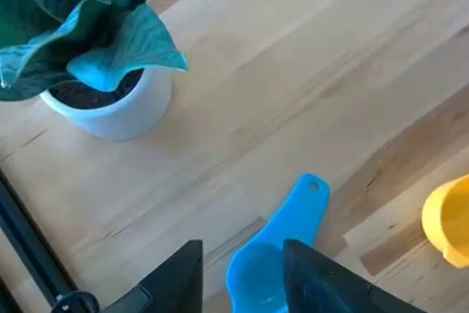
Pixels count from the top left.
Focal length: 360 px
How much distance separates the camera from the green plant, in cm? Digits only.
26.9
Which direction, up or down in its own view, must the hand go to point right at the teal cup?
down
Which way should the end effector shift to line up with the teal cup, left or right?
right
